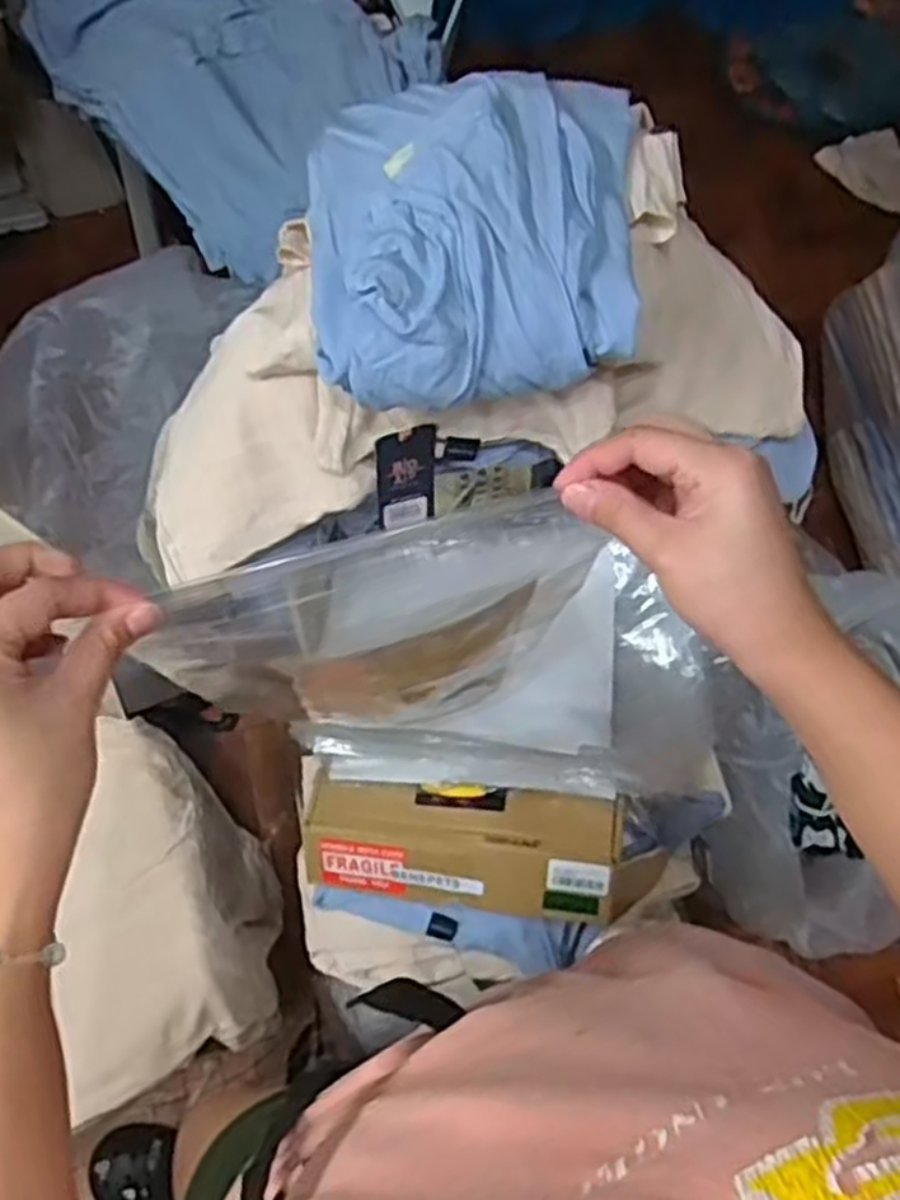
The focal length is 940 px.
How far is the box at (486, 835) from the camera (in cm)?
83.2
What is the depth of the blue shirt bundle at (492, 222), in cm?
59.4
